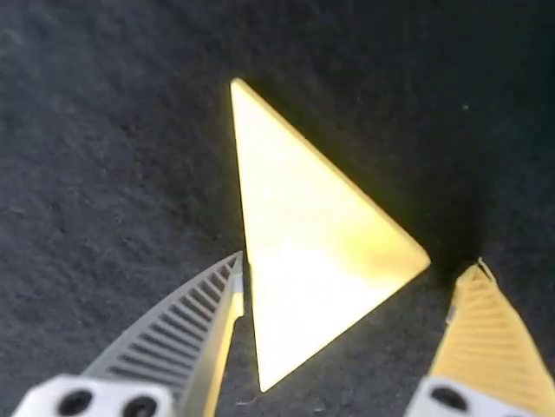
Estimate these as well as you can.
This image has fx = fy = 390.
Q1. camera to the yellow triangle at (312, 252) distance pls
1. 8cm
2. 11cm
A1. 2. 11cm

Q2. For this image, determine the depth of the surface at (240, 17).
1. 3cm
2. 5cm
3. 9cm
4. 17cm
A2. 3. 9cm

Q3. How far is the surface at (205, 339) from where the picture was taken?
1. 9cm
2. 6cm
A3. 1. 9cm

